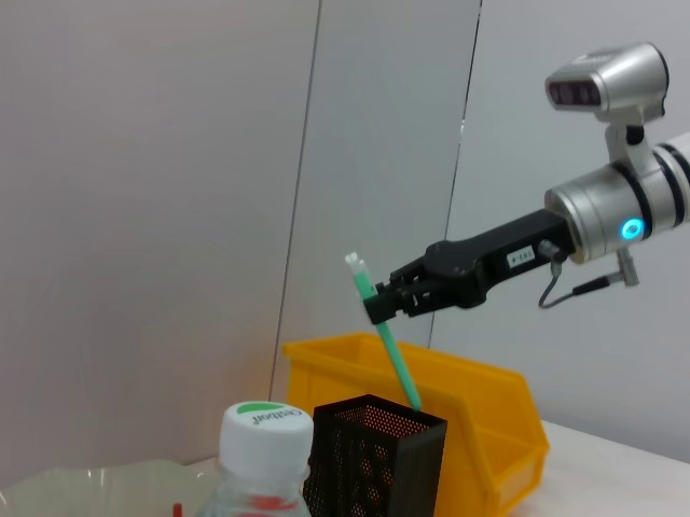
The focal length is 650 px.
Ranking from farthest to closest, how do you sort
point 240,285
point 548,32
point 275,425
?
point 548,32 → point 240,285 → point 275,425

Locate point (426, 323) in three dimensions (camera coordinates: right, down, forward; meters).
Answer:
(0.139, 0.099, 1.031)

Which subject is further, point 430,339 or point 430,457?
point 430,339

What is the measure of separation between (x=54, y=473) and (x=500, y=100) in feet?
2.643

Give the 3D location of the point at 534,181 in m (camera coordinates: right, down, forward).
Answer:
(0.289, -0.118, 0.971)

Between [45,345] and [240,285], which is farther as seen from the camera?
[240,285]

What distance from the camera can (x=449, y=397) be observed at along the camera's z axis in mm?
514

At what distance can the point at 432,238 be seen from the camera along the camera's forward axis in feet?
3.260

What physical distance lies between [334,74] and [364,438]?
0.410 metres

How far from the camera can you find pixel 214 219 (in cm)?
57.9

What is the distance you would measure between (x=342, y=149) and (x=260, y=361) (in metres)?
0.251

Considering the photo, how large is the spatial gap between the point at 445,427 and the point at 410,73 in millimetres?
512

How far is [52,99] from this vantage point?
0.440 m

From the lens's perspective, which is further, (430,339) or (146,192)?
(430,339)

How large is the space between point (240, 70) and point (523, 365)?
631 mm

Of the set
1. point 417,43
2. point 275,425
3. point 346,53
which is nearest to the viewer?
point 275,425

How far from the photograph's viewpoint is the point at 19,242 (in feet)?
1.438

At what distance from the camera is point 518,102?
0.982 metres

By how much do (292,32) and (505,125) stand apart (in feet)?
1.532

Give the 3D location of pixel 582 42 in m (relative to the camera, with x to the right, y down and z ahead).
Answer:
(0.346, -0.310, 0.939)

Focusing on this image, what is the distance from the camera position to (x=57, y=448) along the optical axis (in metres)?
0.488

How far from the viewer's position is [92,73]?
460mm

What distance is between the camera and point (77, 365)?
48.9 centimetres
